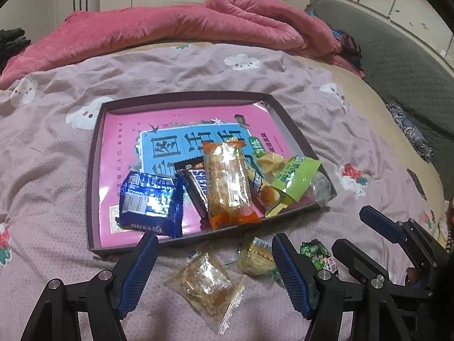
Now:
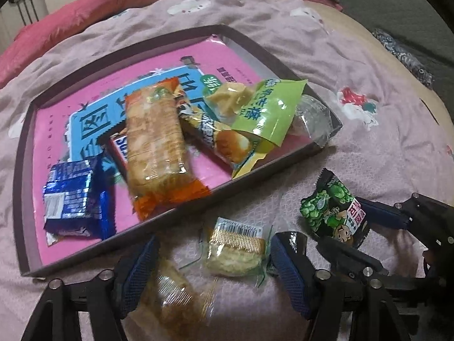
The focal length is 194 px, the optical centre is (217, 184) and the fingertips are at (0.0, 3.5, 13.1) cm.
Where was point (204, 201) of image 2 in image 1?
[250, 226]
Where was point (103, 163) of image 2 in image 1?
[179, 184]
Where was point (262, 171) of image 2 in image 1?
[283, 215]
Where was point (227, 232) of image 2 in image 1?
[259, 246]
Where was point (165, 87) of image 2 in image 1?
[238, 148]
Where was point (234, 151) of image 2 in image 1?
[270, 200]
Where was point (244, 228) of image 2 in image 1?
[269, 246]
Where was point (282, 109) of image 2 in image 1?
[303, 180]
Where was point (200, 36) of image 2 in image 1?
[251, 99]
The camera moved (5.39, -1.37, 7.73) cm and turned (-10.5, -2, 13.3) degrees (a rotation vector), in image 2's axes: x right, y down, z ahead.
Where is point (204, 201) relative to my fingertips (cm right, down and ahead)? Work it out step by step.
Same point in image 1: (250, 226)
Lens distortion: small
Corrected for the turn = (250, 226) rotated by (10.5, 2, -13.3) degrees = (261, 181)
Shift in x = 261 - 204 = 57 px
Pixels from centre = 261 - 217 = 44 px
Depth = (focal length · move right - pixels from centre · move ahead) / shift = (194 · 5.39 - 44 · 7.73) / 57 = (1045.66 - 340.12) / 57 = 705.54 / 57 = 12.4 cm
Right of the camera = (x - centre x) · depth / focal length = (204 - 217) · 12.4 / 194 = -0.8 cm
Down from the camera = (y - centre y) · depth / focal length = (201 - 184) · 12.4 / 194 = 1.1 cm
From the fingertips = (right, down, depth) - fingertips = (-0.8, 1.1, 12.4) - (0.0, 3.5, 13.1) = (-0.8, -2.4, -0.7) cm
If I closed now, would that point be between the fingertips? no
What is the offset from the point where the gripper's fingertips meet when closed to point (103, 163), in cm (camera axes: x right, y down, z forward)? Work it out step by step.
Same point in image 1: (179, 184)
Lens distortion: too large to triangulate
Estimated depth ≈ 14.0 cm
Right of the camera ≈ -9.3 cm
Down from the camera ≈ -1.7 cm
From the fingertips = (right, down, depth) - fingertips = (-9.3, -1.7, 14.0) - (0.0, 3.5, 13.1) = (-9.3, -5.2, 0.9) cm
If I closed now, would that point be between the fingertips? no
